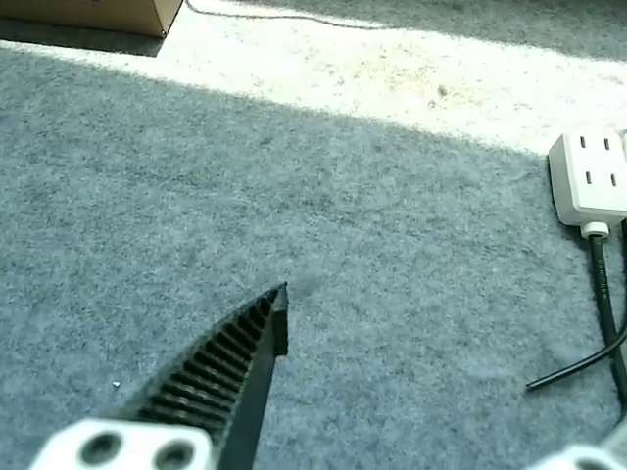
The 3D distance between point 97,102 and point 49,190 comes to 6.4 centimeters.
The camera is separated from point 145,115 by 26.0 centimeters.
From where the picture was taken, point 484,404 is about 18.7 centimeters away.
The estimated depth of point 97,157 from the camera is 24.6 centimeters.
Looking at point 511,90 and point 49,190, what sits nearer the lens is point 49,190.
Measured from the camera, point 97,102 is 26.4 centimeters away.
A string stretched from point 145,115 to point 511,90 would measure 22.1 centimeters.
